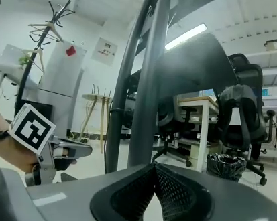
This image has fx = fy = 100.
Input: dist the bin located at (229, 165) to the surface at (226, 118) (mm)? Reply in plain English.
Output: Measured in 3D, the distance from the bin located at (229, 165) to the surface at (226, 118) is 568 millimeters.
Input: Depth of the bin located at (229, 165) from the viewer (mm)? Reply in plain English.
Output: The picture puts the bin located at (229, 165) at a depth of 314 millimeters.
Input: Report the depth value at the surface at (123, 163). Use mm. Reply in plain English.
Output: The camera depth at the surface at (123, 163) is 1006 millimeters.
Input: For this image, determine the depth of the surface at (70, 116). Use mm. Reply in plain English.
Output: The camera sees the surface at (70, 116) at a depth of 1696 millimeters.
Input: Would you say the surface at (142, 86) sits under 300 millimeters away from the camera? (Y/N)
Output: Y
Input: the depth at the surface at (226, 118) (mm)? Reply in plain English.
Output: The camera is separated from the surface at (226, 118) by 700 millimeters.
Input: I want the one farther from the camera, the surface at (161, 120) or the surface at (128, 41). Reply in plain English.
Output: For the surface at (161, 120) versus the surface at (128, 41), the deeper object is the surface at (161, 120).
